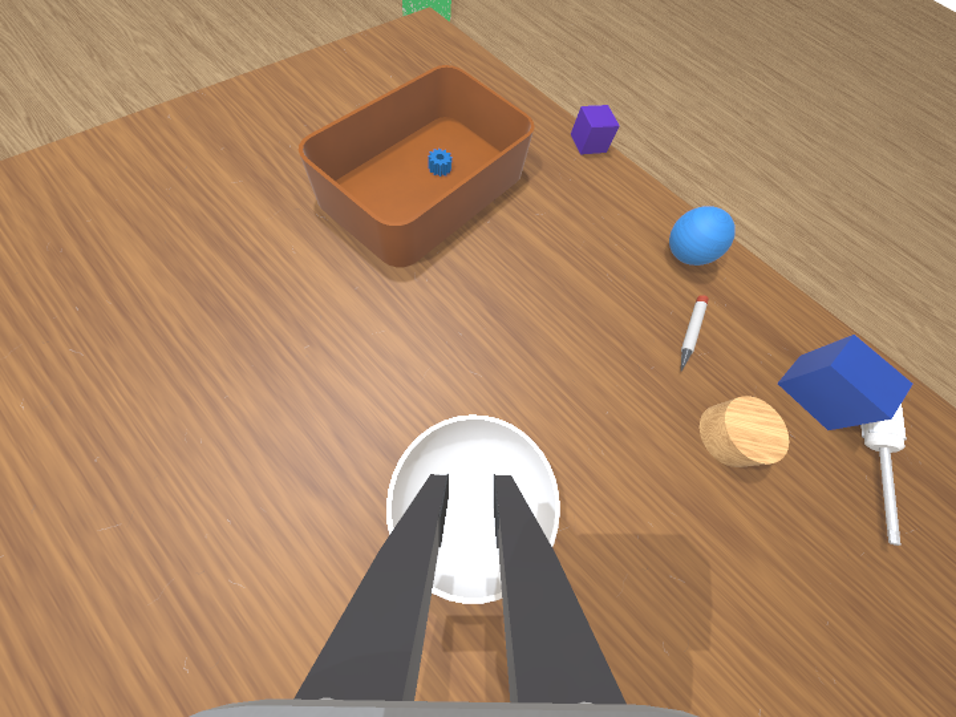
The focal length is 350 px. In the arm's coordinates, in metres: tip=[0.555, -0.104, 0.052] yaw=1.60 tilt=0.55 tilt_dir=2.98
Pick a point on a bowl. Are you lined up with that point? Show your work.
Bowl: at (472, 497)
Where the gripper would land: (452, 493)
Gap right in the image ~ 0.015 m
Gap up in the image ~ -0.003 m
Image right, in the arm's axes = (cos(yaw), sin(yaw)) = (cos(1.60), sin(1.60)) = (-0.029, 1.000)
Image up, in the arm's axes = (-sin(yaw), cos(yaw)) = (-1.000, -0.029)
Move = gap right * image right + gap up * image up = 0.015 * (-0.029, 1.000) + (-0.003) * (-1.000, -0.029) = (0.003, 0.015) m
Goal = tip + move = (0.555, -0.104) + (0.003, 0.015) = (0.558, -0.089) m
Distance to move = sqrt(0.003**2 + 0.015**2) = 0.015 m
Lined up (within 0.02 m)? 0.015 < 0.02, so yes
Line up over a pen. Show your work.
Pen: at (693, 328)
Where the gripper would land: (452, 493)
Gap right in the image ~ 0.225 m
Gap up in the image ~ 0.152 m
Image right, in the arm's axes = (cos(yaw), sin(yaw)) = (cos(1.60), sin(1.60)) = (-0.029, 1.000)
Image up, in the arm's axes = (-sin(yaw), cos(yaw)) = (-1.000, -0.029)
Move = gap right * image right + gap up * image up = 0.225 * (-0.029, 1.000) + 0.152 * (-1.000, -0.029) = (-0.159, 0.221) m
Goal = tip + move = (0.555, -0.104) + (-0.159, 0.221) = (0.396, 0.117) m
Distance to move = sqrt((-0.159)**2 + 0.221**2) = 0.272 m
Lined up before moving (within 0.02 m)? 0.272 >= 0.02, so no
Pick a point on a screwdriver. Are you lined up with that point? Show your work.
Screwdriver: at (886, 444)
Where the gripper would land: (452, 493)
Gap right in the image ~ 0.374 m
Gap up in the image ~ 0.047 m
Image right, in the arm's axes = (cos(yaw), sin(yaw)) = (cos(1.60), sin(1.60)) = (-0.029, 1.000)
Image up, in the arm's axes = (-sin(yaw), cos(yaw)) = (-1.000, -0.029)
Move = gap right * image right + gap up * image up = 0.374 * (-0.029, 1.000) + 0.047 * (-1.000, -0.029) = (-0.058, 0.373) m
Goal = tip + move = (0.555, -0.104) + (-0.058, 0.373) = (0.497, 0.269) m
Distance to move = sqrt((-0.058)**2 + 0.373**2) = 0.377 m
Lined up (within 0.02 m)? 0.377 >= 0.02, so no
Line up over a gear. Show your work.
Gear: at (440, 162)
Where the gripper would land: (452, 493)
Gap right in the image ~ -0.029 m
Gap up in the image ~ 0.321 m
Image right, in the arm's axes = (cos(yaw), sin(yaw)) = (cos(1.60), sin(1.60)) = (-0.029, 1.000)
Image up, in the arm's axes = (-sin(yaw), cos(yaw)) = (-1.000, -0.029)
Move = gap right * image right + gap up * image up = -0.029 * (-0.029, 1.000) + 0.321 * (-1.000, -0.029) = (-0.320, -0.038) m
Goal = tip + move = (0.555, -0.104) + (-0.320, -0.038) = (0.235, -0.142) m
Distance to move = sqrt((-0.320)**2 + (-0.038)**2) = 0.322 m
Lined up before moving (within 0.02 m)? 0.322 >= 0.02, so no
